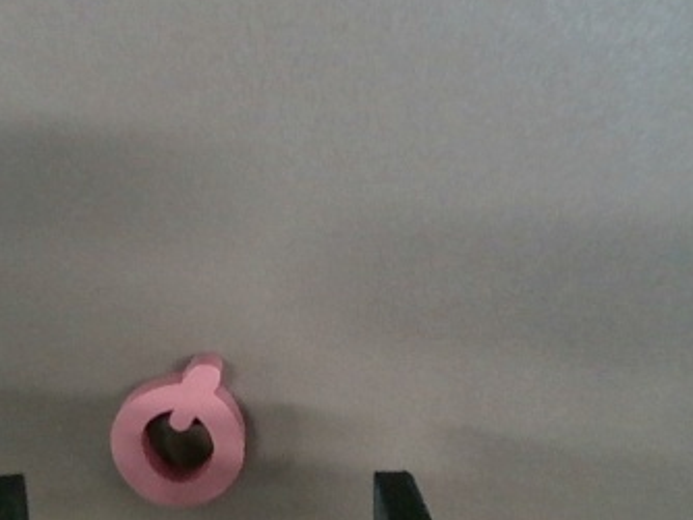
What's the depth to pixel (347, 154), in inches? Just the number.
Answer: 7.5
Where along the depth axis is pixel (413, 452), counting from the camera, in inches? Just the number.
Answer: 8.2
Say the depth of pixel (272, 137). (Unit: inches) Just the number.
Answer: 7.4
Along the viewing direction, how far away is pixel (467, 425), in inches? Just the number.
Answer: 8.1
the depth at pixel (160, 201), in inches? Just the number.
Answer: 7.5
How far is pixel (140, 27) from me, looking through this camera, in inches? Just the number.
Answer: 7.1
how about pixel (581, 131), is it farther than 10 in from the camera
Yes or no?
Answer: No.
